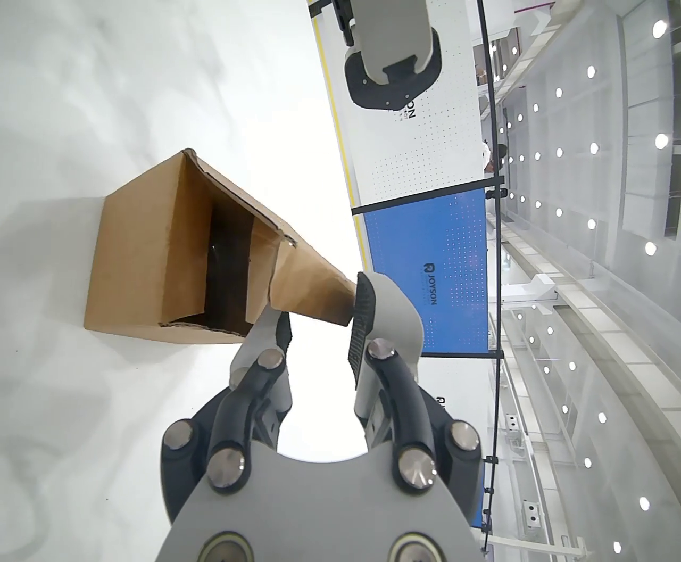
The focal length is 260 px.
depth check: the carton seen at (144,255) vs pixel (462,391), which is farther That would be pixel (462,391).
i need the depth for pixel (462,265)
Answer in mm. I'd estimate 2101 mm.
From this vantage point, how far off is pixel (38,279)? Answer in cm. 12.9 cm from the camera.
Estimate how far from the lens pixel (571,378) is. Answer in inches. 165.8 in or so.
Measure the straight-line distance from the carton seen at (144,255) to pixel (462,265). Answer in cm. It's about 231.3 cm.
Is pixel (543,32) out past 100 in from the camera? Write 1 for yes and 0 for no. 1
